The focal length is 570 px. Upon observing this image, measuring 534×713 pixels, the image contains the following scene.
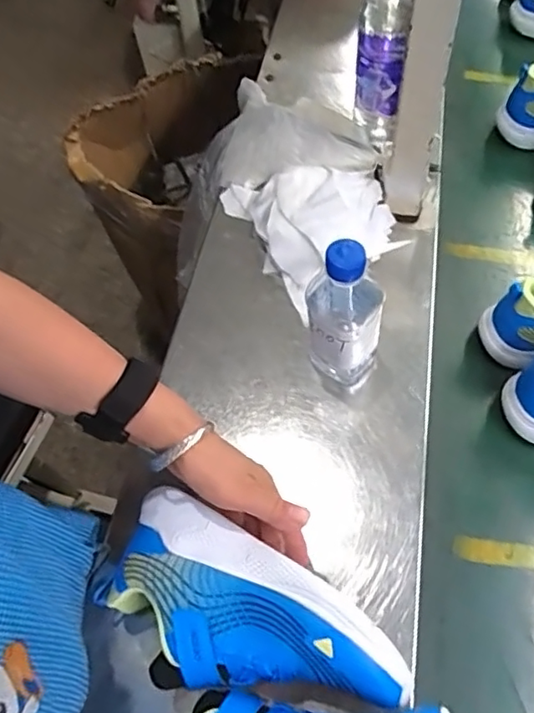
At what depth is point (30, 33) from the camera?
6.657ft

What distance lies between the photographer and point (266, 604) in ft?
1.287

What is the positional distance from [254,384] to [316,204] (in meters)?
0.212

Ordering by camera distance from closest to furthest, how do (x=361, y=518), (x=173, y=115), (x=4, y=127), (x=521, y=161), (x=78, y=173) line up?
(x=361, y=518) → (x=521, y=161) → (x=78, y=173) → (x=173, y=115) → (x=4, y=127)

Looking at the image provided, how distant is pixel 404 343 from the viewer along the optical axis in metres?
0.575

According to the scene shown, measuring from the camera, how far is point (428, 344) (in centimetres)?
56.3

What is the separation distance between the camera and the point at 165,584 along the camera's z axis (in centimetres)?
41.3

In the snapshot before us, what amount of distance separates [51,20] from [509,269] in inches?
78.34

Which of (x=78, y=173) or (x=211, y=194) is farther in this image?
(x=78, y=173)

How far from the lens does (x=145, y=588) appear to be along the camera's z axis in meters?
0.418

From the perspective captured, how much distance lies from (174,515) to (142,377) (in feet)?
0.361

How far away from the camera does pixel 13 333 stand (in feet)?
1.220

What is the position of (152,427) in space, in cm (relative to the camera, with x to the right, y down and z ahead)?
(-7.4, 4.7, 39.9)

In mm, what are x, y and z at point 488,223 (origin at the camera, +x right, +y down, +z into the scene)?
(280, -168, 682)

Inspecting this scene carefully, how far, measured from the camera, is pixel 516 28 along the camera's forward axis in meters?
0.878

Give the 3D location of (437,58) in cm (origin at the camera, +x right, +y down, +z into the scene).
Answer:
(15.3, -26.4, 48.6)

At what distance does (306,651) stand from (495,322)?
357 millimetres

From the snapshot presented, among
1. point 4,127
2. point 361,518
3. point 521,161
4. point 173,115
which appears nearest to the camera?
point 361,518

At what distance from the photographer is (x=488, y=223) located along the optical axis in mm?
682

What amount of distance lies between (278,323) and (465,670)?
1.180ft

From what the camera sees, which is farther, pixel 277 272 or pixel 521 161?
pixel 521 161

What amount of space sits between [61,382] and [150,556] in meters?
0.143

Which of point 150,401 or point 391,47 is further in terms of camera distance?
point 391,47
